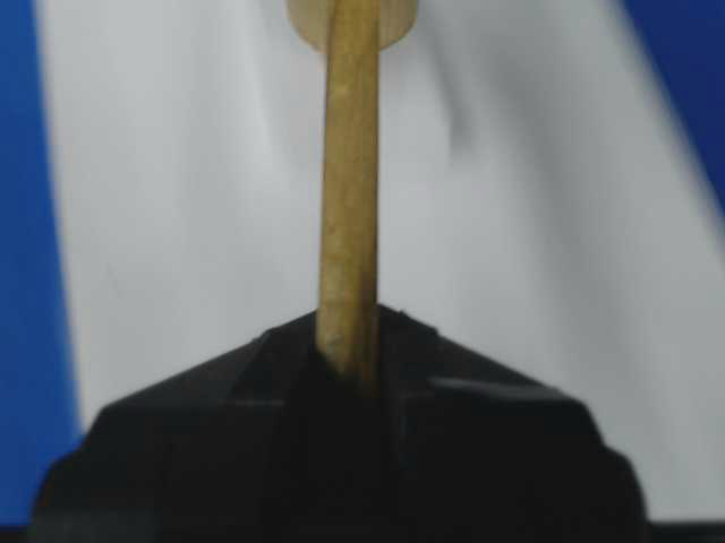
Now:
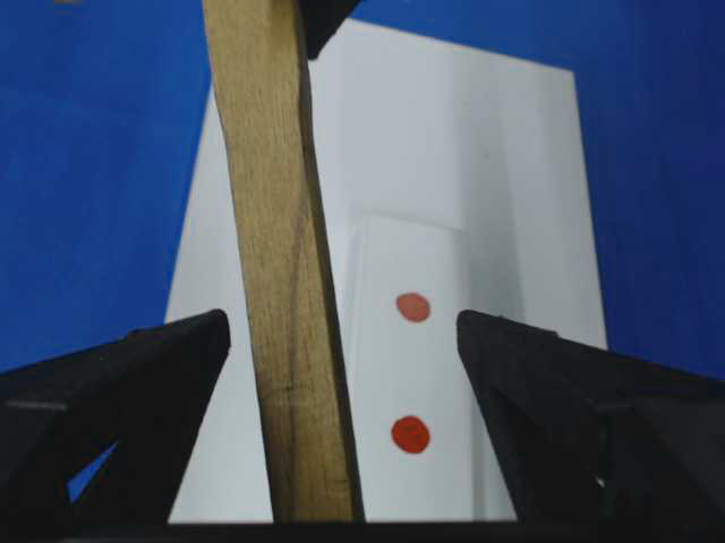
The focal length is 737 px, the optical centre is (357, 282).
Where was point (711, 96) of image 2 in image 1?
out of view
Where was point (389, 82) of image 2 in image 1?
out of view
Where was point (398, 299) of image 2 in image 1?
out of view
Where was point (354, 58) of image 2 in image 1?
out of view
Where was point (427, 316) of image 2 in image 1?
out of view
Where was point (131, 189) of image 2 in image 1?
out of view
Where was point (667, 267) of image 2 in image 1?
out of view
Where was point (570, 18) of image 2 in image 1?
out of view
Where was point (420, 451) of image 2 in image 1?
out of view
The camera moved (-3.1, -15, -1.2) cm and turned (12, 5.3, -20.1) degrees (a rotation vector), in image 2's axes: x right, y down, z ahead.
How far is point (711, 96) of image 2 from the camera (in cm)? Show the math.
Same point in image 1: out of view, so can't triangulate
Depth by eye ≈ 50.4 cm
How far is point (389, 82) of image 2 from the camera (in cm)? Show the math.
Same point in image 1: out of view, so can't triangulate
Depth by eye ≈ 43.3 cm
